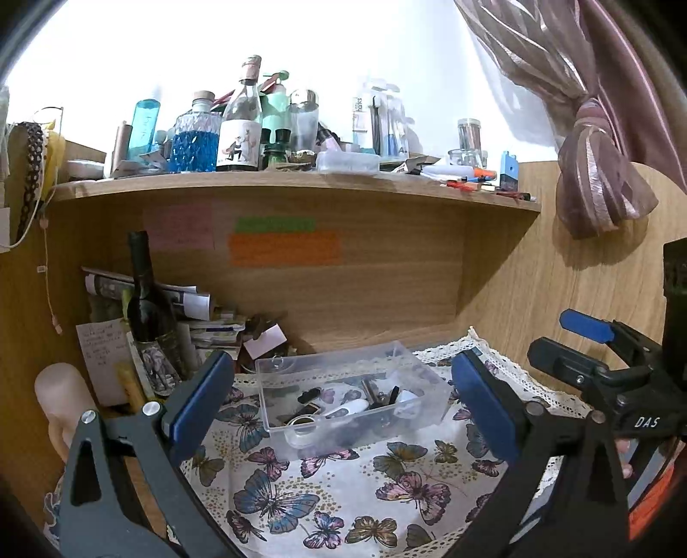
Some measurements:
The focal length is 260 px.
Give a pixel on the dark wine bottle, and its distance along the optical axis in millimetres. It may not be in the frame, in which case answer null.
(146, 309), 262 millimeters
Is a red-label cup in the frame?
Nope.
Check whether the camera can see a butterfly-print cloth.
Yep.
